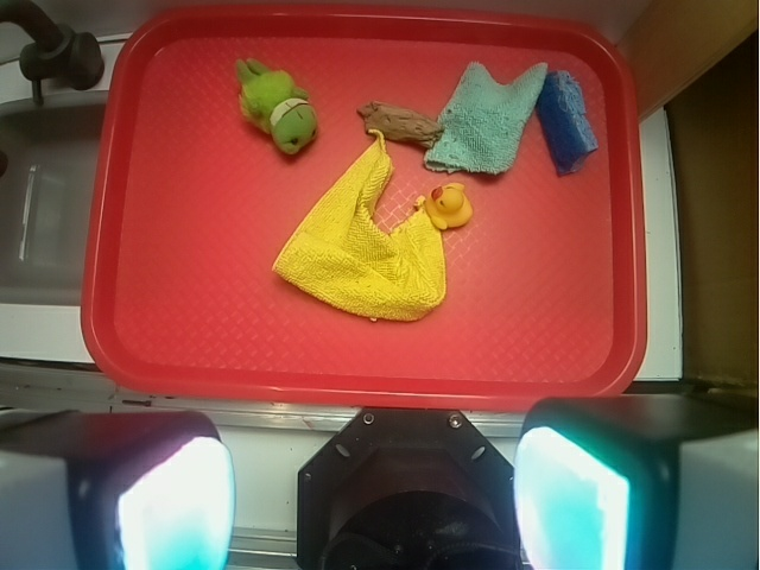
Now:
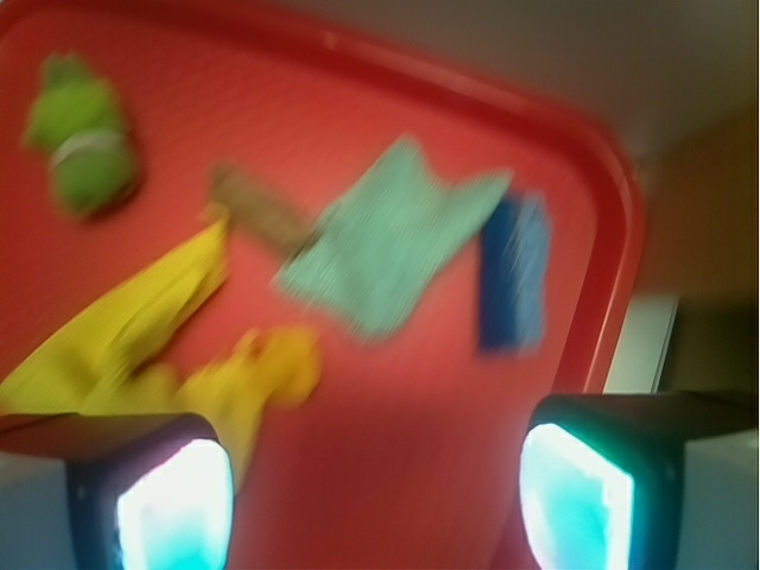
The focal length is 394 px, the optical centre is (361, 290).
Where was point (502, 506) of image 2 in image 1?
[604, 263]
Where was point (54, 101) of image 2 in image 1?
[255, 84]
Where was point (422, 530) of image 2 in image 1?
[558, 290]
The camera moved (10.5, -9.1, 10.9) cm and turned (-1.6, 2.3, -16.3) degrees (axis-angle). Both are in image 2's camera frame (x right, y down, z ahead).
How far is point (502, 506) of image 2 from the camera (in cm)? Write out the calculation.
In image 1: (604, 263)
Lens distortion: too large to triangulate
Depth by eye ≈ 20.0 cm
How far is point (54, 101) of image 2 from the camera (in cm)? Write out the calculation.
In image 1: (255, 84)
Lens distortion: too large to triangulate
Depth by eye ≈ 17.3 cm
